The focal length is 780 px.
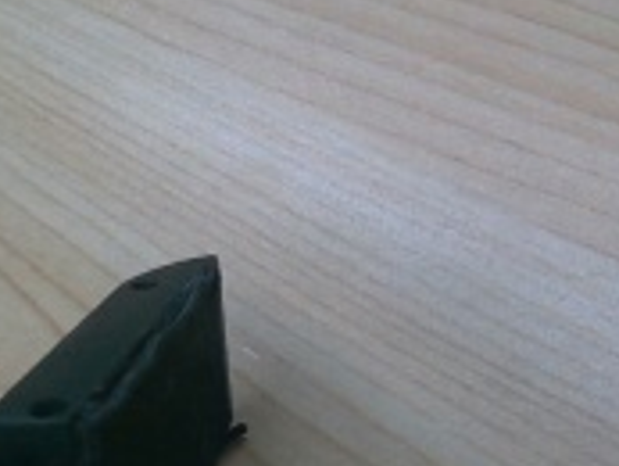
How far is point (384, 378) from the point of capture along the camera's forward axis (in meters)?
0.106

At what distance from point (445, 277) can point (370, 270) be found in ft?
0.036

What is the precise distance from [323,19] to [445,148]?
0.036 metres

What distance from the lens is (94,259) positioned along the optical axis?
0.400 feet

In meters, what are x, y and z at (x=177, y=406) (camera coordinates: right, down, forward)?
(-0.012, 0.016, 0.075)

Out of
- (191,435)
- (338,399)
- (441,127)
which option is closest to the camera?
(191,435)

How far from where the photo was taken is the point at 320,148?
12.7 cm

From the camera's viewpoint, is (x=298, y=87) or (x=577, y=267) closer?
(x=577, y=267)

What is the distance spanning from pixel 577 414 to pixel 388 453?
0.026 meters

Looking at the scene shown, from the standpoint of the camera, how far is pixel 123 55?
14.3 centimetres

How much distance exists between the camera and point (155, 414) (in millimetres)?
71

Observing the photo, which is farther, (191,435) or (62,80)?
(62,80)

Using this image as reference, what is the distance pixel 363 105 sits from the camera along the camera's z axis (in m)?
0.130

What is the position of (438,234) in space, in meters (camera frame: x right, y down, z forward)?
(0.020, 0.000, 0.116)

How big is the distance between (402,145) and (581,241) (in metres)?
0.033

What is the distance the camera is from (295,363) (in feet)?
0.357

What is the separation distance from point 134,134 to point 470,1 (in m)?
0.063

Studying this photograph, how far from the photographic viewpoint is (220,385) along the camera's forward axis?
0.305 ft

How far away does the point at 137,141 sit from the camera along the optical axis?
5.22 inches

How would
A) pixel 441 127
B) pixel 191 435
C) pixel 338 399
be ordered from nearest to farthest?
pixel 191 435
pixel 338 399
pixel 441 127

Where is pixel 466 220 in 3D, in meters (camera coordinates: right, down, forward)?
(0.024, -0.002, 0.116)

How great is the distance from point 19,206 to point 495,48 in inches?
3.21

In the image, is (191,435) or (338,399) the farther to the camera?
(338,399)
